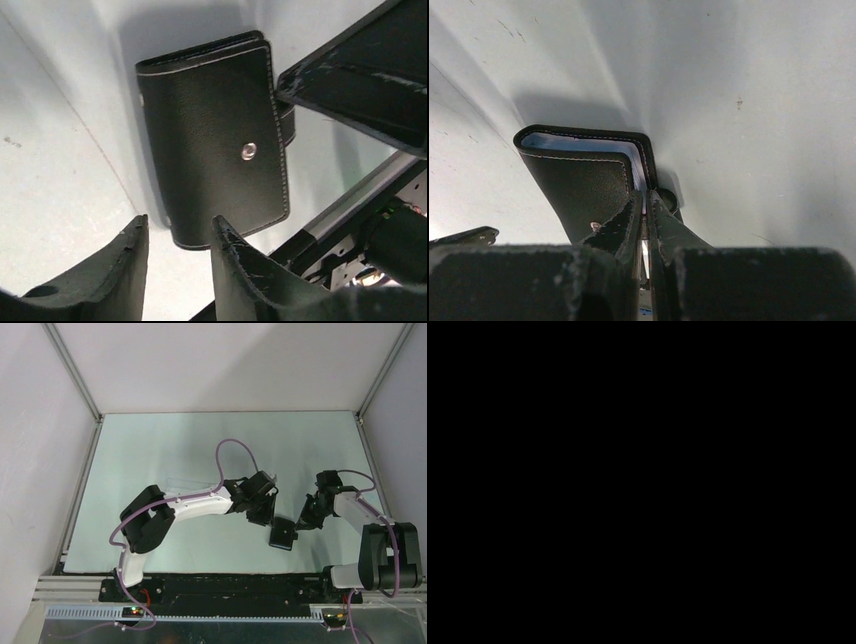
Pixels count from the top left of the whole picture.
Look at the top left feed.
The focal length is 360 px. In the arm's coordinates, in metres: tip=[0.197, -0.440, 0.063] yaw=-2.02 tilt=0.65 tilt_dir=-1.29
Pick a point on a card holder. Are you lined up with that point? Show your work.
Card holder: at (213, 145)
Spot straight below the gripper: (130, 177)
Gap right in the image: about 0.038 m
Gap up in the image: about 0.018 m
Image right, in the arm's axes = (cos(yaw), sin(yaw)) = (cos(-2.02), sin(-2.02)) = (-0.434, -0.901)
Image up, in the arm's axes = (-sin(yaw), cos(yaw)) = (0.901, -0.434)
Move = gap right * image right + gap up * image up = 0.038 * (-0.434, -0.901) + 0.018 * (0.901, -0.434) = (0.000, -0.042) m
Goal = tip + move = (0.197, -0.440) + (0.000, -0.042) = (0.197, -0.482) m
Distance to move = sqrt(0.000^2 + (-0.042)^2) = 0.042 m
Lined up (within 0.02 m)? 0.042 >= 0.02, so no
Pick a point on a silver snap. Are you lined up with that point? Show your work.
Silver snap: at (249, 151)
Spot straight below the gripper: (130, 177)
Gap right in the image: about 0.059 m
Gap up in the image: about 0.012 m
Image right, in the arm's axes = (cos(yaw), sin(yaw)) = (cos(-2.02), sin(-2.02)) = (-0.434, -0.901)
Image up, in the arm's axes = (-sin(yaw), cos(yaw)) = (0.901, -0.434)
Move = gap right * image right + gap up * image up = 0.059 * (-0.434, -0.901) + 0.012 * (0.901, -0.434) = (-0.015, -0.058) m
Goal = tip + move = (0.197, -0.440) + (-0.015, -0.058) = (0.182, -0.498) m
Distance to move = sqrt((-0.015)^2 + (-0.058)^2) = 0.060 m
Lined up (within 0.02 m)? 0.060 >= 0.02, so no
